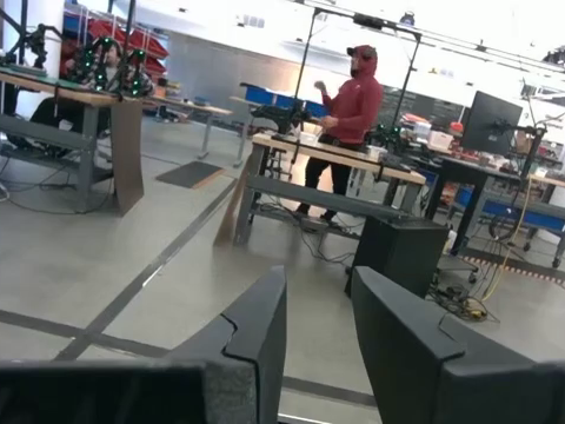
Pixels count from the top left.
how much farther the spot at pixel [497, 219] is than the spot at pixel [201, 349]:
3.34m
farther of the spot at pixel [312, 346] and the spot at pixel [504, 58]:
The spot at pixel [504, 58]
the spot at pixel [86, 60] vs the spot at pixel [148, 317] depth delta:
1.08m
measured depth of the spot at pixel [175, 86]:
4.27m
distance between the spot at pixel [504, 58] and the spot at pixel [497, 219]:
2.12m
